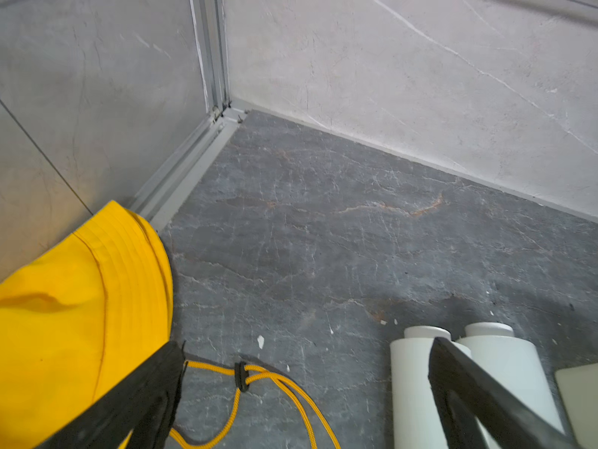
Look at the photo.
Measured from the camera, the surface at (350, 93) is 398 mm away.
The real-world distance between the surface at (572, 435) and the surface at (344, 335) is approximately 226 mm.
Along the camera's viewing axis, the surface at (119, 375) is 203 mm out.
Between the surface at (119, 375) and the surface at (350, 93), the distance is 428 mm.
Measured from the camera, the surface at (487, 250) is 340 mm away.
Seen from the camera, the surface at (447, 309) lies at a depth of 288 mm.
